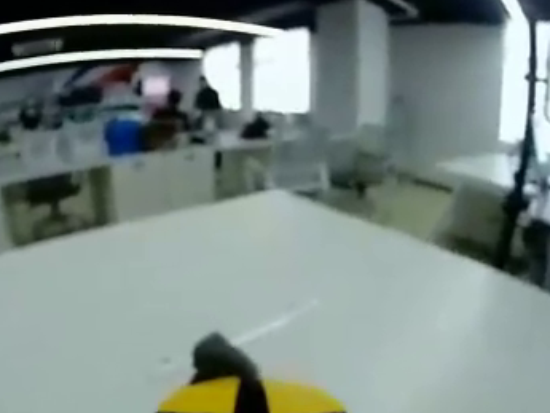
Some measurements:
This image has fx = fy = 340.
**Question:** Tell me the distance from the viewpoint to the surface at [262, 39]. Use a full sentence.
**Answer:** Looking through the camera, the surface at [262, 39] is about 18.7 feet away.

**Question:** The surface at [262, 39] to the surface at [86, 254], how far? Use a full sentence.
**Answer:** Measured in 3D, the distance from the surface at [262, 39] to the surface at [86, 254] is 19.5 feet.

**Question:** the surface at [115, 254] or the surface at [402, 303] nearer to camera
Use a full sentence.
**Answer:** Between the surface at [115, 254] and the surface at [402, 303], the lens is nearest to the surface at [402, 303].

**Question:** What's the 3D distance the surface at [362, 177] to the surface at [353, 198]? Use a full sentence.
**Answer:** The direct distance between the surface at [362, 177] and the surface at [353, 198] works out to 0.8 feet.

**Question:** What's the distance from my viewpoint to the surface at [86, 254]? Use a full sentence.
**Answer:** Looking through the camera, the surface at [86, 254] is about 2.3 feet away.

